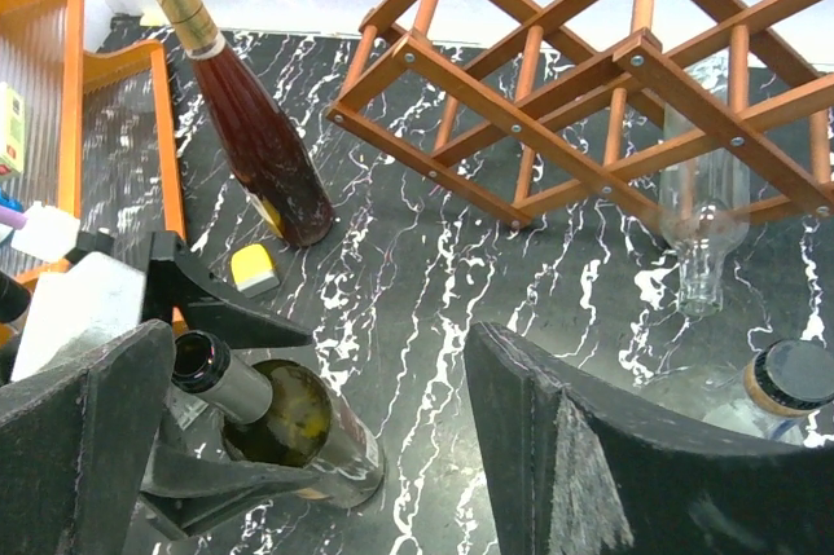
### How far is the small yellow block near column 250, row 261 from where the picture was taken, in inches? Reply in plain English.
From where the picture was taken, the small yellow block near column 250, row 261 is about 24.1 inches away.

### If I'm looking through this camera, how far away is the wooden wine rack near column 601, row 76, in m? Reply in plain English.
Measured from the camera, the wooden wine rack near column 601, row 76 is 0.390 meters away.

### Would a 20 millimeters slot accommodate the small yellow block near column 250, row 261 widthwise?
no

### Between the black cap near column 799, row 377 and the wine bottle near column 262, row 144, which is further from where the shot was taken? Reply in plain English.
Measured from the camera, the farther of the wine bottle near column 262, row 144 and the black cap near column 799, row 377 is the wine bottle.

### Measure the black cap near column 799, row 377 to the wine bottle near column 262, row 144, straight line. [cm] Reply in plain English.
The distance from the black cap near column 799, row 377 to the wine bottle near column 262, row 144 is 40.7 centimeters.

